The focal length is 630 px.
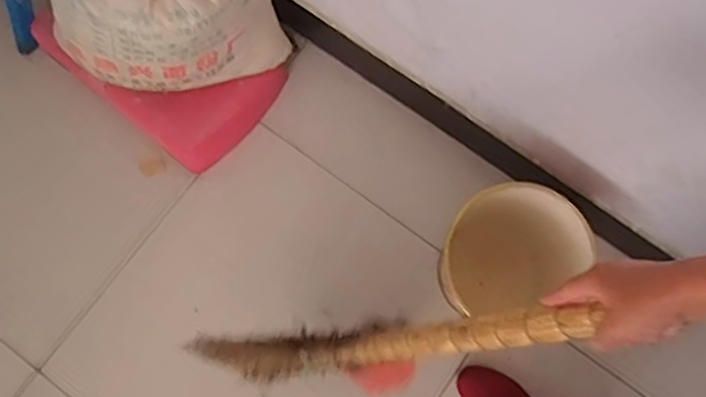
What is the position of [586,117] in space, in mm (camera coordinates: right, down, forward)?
(339, -118, 910)

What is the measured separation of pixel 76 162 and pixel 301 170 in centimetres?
44.2

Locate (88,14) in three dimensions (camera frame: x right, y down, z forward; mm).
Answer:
(-394, -274, 934)

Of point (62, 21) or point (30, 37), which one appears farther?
point (30, 37)

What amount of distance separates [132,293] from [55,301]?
0.170 metres

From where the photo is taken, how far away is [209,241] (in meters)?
1.196

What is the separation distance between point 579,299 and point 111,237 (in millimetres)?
943

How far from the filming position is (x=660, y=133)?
816mm

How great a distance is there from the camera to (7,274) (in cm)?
119.2

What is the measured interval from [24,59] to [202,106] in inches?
16.52

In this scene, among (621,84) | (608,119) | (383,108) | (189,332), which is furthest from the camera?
(383,108)

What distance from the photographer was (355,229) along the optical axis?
122.4 centimetres

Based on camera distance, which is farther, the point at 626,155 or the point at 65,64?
the point at 65,64

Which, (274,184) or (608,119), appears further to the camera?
(274,184)

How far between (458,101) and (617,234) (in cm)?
39.5

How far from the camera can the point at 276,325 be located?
1.121 metres

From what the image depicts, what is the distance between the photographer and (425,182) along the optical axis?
124.0cm

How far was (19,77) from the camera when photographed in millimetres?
1265

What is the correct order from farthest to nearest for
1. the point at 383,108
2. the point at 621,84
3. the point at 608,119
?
the point at 383,108 > the point at 608,119 > the point at 621,84

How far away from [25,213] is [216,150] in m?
0.406

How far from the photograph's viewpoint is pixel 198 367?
1.120 m

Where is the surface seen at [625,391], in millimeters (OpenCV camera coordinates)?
(505, 357, 1163)

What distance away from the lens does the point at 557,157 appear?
3.535 feet
